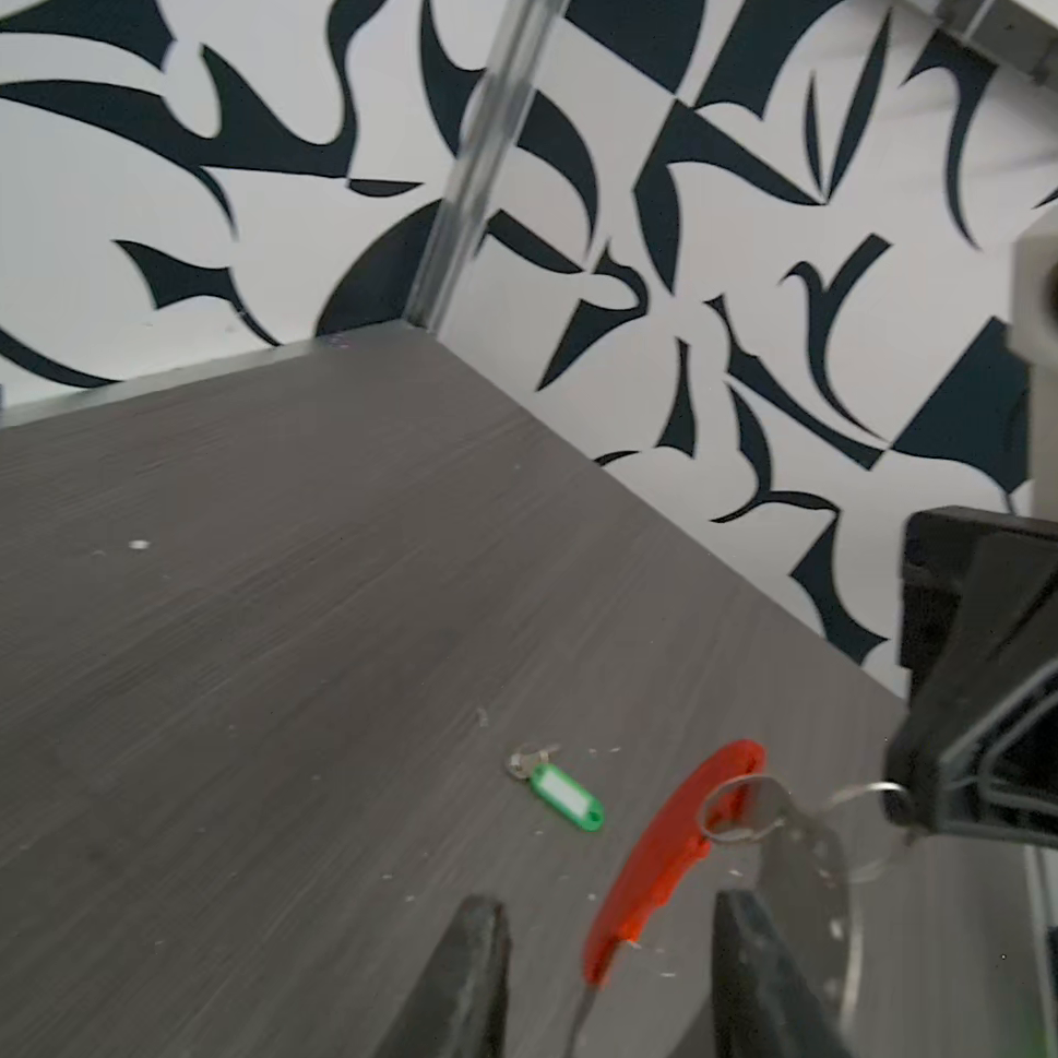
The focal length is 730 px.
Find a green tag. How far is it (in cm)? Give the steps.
Location: (560, 791)
Endpoints: (534, 769), (600, 825)
Size in pixels = √((600 - 534)² + (825 - 769)²) = 87 px
Real size ≈ 4.9 cm
Distance = focal length × real size / size in pixels = 730 × 4.9 / 87 = 41.1 cm
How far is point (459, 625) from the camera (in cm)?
48.8
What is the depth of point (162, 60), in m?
0.425
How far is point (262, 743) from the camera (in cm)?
36.2
